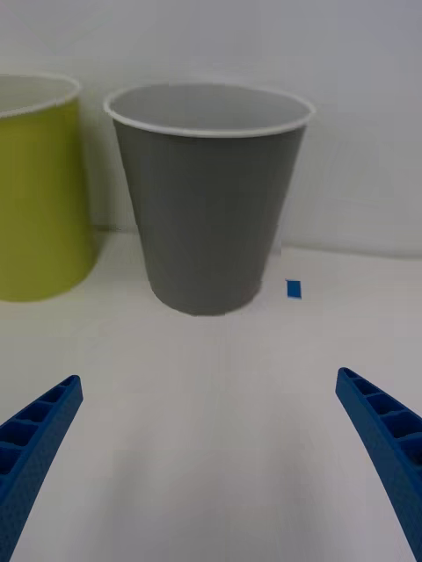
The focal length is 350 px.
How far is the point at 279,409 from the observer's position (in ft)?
1.095

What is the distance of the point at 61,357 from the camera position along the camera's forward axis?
36.9 centimetres

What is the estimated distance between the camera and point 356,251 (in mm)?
547

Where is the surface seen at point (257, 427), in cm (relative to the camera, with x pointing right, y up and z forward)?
(4.4, -13.6, 32.0)

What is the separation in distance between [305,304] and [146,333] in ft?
0.674

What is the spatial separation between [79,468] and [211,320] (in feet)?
0.677

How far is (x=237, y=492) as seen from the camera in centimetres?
27.8

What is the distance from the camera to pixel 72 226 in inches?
16.54

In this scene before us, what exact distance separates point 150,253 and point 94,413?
0.580 feet

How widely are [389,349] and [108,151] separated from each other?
1.476ft

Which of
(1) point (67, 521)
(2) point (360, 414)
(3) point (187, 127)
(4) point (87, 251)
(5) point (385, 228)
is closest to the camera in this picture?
(2) point (360, 414)

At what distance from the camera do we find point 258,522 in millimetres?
262

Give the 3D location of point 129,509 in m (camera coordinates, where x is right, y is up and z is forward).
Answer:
(-0.062, -0.177, 0.265)

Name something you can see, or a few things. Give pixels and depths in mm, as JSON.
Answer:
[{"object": "gray bin", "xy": [211, 211], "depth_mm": 324}]

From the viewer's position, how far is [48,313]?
1.376 ft

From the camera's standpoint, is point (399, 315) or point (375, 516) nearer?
point (375, 516)

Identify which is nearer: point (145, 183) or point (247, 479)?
point (247, 479)

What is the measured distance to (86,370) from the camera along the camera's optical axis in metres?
0.359
